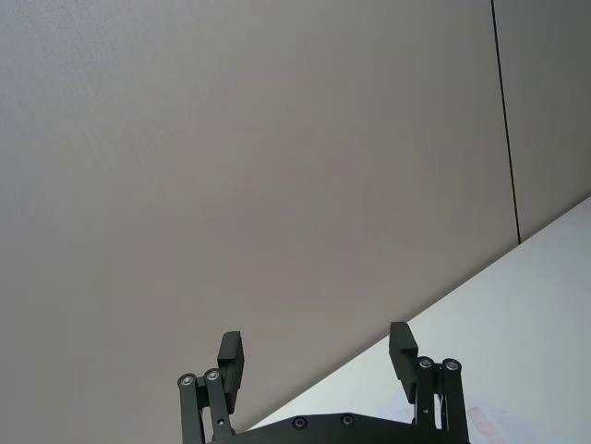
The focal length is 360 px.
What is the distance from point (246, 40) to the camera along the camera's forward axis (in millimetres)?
273

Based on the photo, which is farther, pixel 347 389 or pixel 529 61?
pixel 529 61

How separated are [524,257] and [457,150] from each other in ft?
0.54

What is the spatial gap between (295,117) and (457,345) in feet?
0.86

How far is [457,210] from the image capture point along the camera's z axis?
43.0 cm

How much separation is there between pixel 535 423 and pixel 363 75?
1.040 ft

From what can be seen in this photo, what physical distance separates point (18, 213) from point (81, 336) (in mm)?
97

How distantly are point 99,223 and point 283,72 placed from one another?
0.592 feet

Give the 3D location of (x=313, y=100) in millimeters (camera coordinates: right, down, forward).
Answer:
(16, -105, 310)

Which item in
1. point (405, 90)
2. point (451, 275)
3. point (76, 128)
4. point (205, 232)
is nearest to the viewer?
point (76, 128)

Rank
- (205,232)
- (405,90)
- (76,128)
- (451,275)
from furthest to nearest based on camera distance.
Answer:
(451,275) > (405,90) > (205,232) > (76,128)

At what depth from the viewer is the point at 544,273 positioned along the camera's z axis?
418 millimetres

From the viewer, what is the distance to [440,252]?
16.96 inches

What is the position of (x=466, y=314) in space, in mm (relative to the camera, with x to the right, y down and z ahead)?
(182, 96, 381)

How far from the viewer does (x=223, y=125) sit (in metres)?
0.28

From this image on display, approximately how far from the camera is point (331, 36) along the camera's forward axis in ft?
1.00

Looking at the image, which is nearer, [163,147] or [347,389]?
[163,147]

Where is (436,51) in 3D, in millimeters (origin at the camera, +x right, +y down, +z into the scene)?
(143, -174, 364)

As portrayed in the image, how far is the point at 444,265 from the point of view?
43.7cm

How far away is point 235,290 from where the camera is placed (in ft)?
1.03

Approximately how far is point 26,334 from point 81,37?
19.9 centimetres

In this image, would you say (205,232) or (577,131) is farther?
(577,131)

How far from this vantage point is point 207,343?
31.4cm
